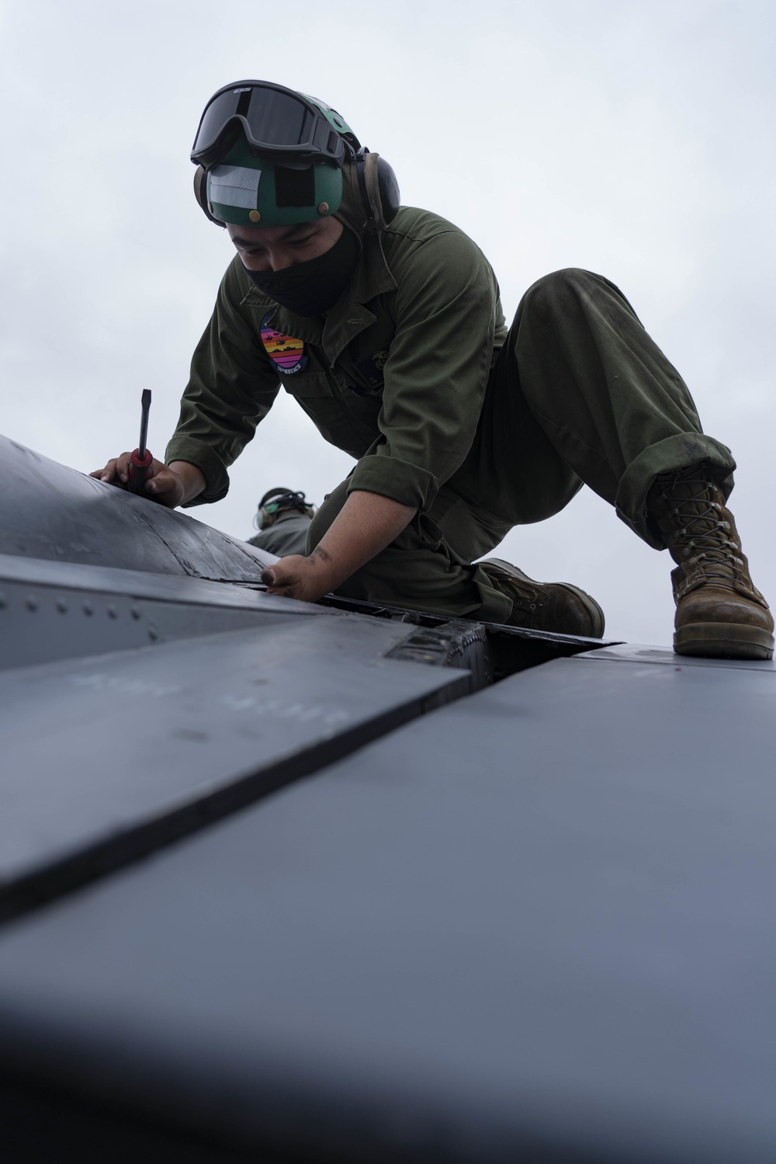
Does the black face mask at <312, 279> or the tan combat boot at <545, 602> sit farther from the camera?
tan combat boot
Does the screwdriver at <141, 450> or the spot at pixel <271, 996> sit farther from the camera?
screwdriver at <141, 450>
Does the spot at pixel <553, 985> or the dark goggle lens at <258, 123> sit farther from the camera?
dark goggle lens at <258, 123>
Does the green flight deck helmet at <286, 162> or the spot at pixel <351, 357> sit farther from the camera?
spot at pixel <351, 357>
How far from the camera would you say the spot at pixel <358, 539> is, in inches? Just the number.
45.3
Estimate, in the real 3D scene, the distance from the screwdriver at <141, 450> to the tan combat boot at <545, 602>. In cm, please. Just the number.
68.0
